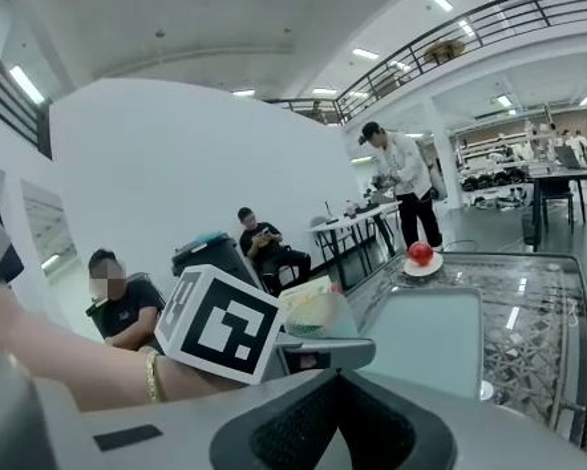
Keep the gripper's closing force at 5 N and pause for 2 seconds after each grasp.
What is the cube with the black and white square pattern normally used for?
Its printed marker lets a camera track its position and orientation.
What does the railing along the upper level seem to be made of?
Dark painted metal
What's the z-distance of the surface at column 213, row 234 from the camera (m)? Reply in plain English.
It's 1.73 m away.
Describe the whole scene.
This is a wide-angle view of a large indoor workspace with white walls, a high ceiling and an upper level with a railing. Two people are sitting and another is standing near a white table. In front is a patterned table with a pale tray and a round red item on a white plate.
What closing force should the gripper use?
5 N
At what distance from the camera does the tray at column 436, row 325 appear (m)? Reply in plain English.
That's 0.30 m.
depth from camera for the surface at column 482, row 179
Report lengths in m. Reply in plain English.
Roughly 2.72 m.
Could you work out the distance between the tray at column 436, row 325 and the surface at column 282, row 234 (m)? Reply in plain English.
Estimated: 2.41 m.
